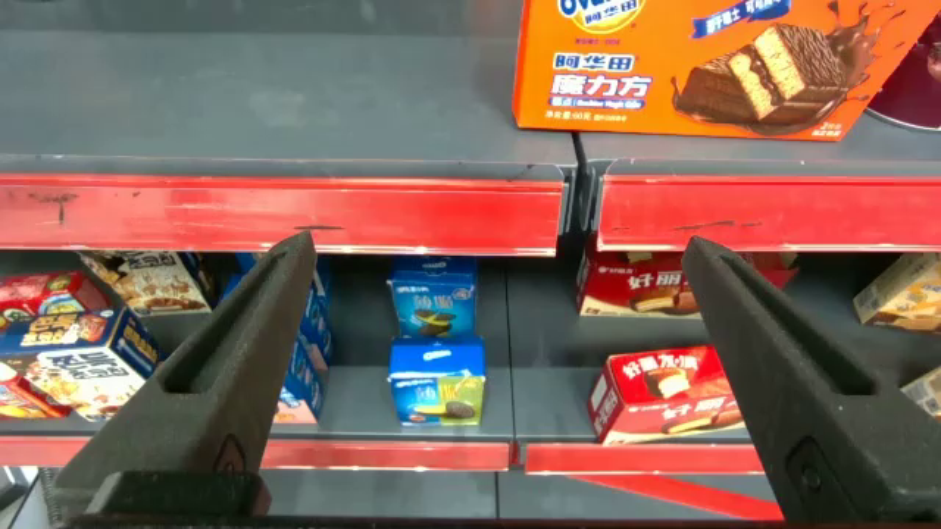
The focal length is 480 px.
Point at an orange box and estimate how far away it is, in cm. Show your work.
Location: (691, 66)
Edges: (516, 70), (893, 70)
Apparent span = 893 - 516 = 377 px
True span ≈ 17.4 cm
Depth = focal length * true span / apparent span = 480 * 17.4 / 377 = 22.2 cm
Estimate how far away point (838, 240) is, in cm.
25.1
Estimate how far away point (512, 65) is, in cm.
30.3
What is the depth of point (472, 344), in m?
0.499
